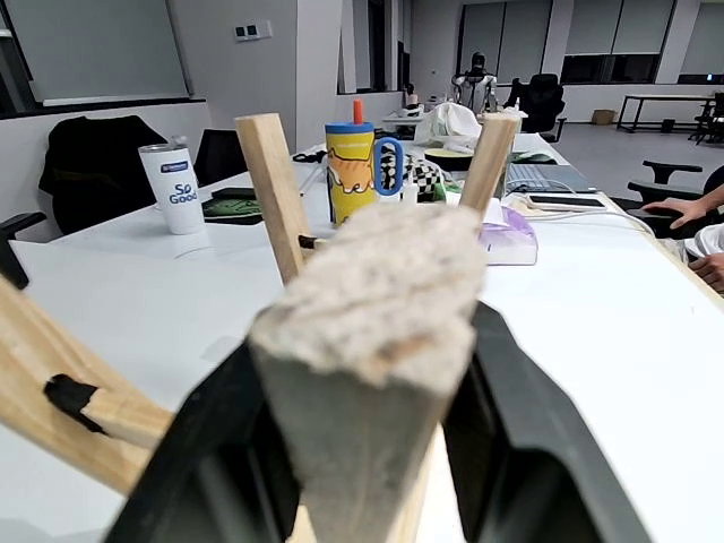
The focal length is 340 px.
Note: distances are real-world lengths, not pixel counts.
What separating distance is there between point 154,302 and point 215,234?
280 mm

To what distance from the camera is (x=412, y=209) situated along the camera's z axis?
0.072 m

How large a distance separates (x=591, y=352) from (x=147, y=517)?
16.44 inches

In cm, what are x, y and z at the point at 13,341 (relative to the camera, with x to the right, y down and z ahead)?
(-12.6, 1.9, 12.1)

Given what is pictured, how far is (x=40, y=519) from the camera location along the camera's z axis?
230 millimetres

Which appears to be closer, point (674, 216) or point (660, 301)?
point (660, 301)

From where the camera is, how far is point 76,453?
140 mm

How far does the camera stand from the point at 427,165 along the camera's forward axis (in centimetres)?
81.8

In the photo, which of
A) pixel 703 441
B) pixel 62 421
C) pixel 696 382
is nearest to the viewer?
pixel 62 421

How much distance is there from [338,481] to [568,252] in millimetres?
639

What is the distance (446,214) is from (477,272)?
0.050 feet

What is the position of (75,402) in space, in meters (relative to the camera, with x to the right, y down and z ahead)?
(-0.112, 0.044, 0.131)

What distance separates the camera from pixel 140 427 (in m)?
0.128

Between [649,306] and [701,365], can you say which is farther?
[649,306]

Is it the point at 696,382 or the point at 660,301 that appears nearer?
the point at 696,382

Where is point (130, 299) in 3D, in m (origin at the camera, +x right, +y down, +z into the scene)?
(-0.339, 0.017, 0.491)

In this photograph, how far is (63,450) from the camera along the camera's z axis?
13.8cm

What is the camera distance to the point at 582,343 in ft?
1.247

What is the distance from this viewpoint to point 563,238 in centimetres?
64.7

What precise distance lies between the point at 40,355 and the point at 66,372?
0.037 ft

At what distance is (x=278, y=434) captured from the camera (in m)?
0.062

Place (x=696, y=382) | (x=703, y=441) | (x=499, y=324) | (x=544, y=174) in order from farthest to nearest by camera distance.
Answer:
(x=544, y=174)
(x=696, y=382)
(x=703, y=441)
(x=499, y=324)

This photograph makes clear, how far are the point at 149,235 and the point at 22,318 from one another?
0.700 m
